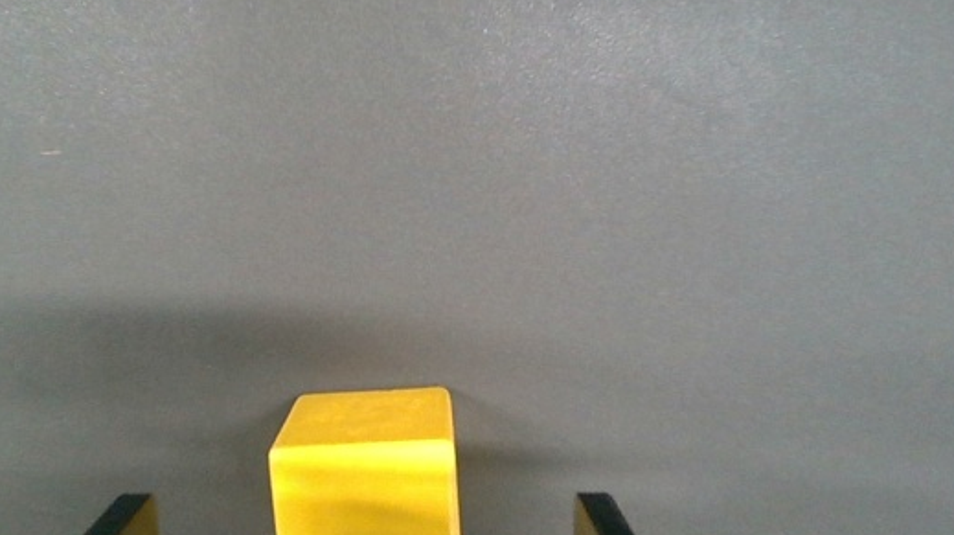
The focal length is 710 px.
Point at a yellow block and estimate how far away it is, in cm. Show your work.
Location: (368, 500)
Opposite edges: (273, 510), (458, 499)
Apparent span = √((458 − 273)² + (510 − 499)²) = 185 px
True span ≈ 4.9 cm
Distance = focal length × true span / apparent span = 710 × 4.9 / 185 = 18.8 cm
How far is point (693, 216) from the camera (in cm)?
22.5
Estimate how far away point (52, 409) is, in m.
0.24
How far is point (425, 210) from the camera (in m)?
0.23
